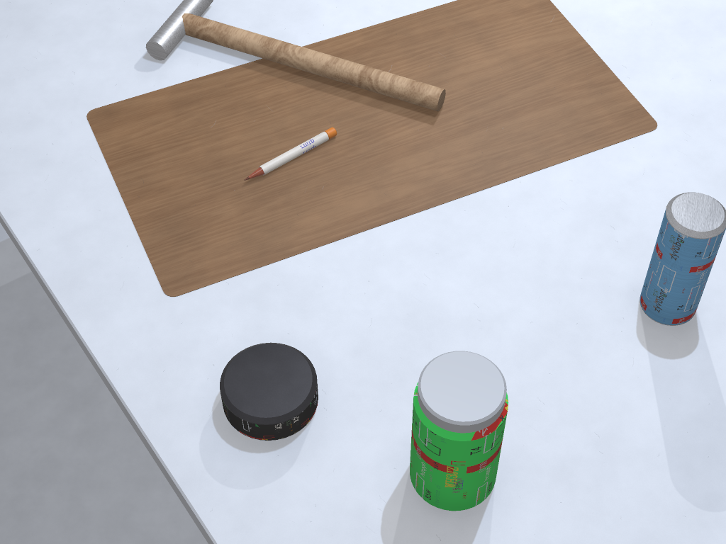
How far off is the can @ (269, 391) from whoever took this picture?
1.014 meters
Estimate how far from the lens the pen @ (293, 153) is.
1.228 meters
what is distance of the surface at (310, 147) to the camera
1.237 meters
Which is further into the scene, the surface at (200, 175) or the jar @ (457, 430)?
the surface at (200, 175)
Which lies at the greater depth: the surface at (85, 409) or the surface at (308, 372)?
the surface at (85, 409)
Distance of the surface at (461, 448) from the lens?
0.894 meters
